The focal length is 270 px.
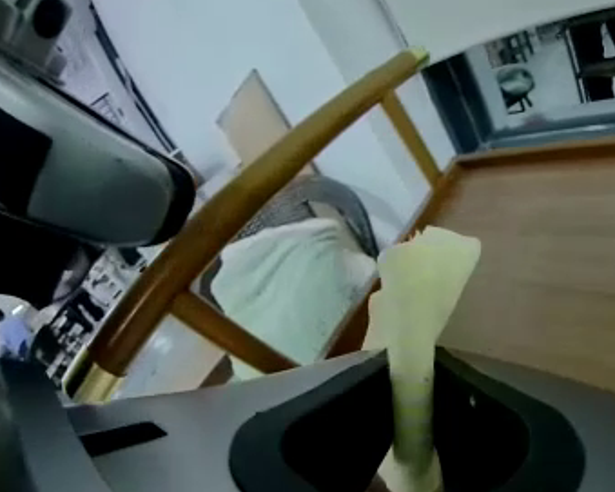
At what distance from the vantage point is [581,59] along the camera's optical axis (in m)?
0.641

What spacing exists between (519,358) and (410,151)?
0.690 feet

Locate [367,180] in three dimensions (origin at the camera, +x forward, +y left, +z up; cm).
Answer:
(73.2, -15.7, 17.9)

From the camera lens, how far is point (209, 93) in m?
1.170

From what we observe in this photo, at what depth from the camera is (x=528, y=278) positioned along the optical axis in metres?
0.130

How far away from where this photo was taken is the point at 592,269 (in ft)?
0.325

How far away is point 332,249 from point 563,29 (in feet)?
4.419

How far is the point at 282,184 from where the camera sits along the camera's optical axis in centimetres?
18.5

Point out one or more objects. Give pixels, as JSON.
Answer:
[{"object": "cloth", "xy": [421, 300]}]

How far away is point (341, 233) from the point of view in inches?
31.10

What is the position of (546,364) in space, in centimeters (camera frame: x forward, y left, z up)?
(9.6, -10.9, -6.3)

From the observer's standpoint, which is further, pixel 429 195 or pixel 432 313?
pixel 429 195

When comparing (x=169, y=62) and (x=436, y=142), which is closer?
(x=436, y=142)

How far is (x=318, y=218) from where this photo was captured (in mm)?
863

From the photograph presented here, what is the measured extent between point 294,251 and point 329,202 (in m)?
0.215

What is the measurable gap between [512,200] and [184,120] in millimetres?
2091

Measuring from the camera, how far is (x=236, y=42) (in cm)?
73.7

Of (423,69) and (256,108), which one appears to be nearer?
(423,69)
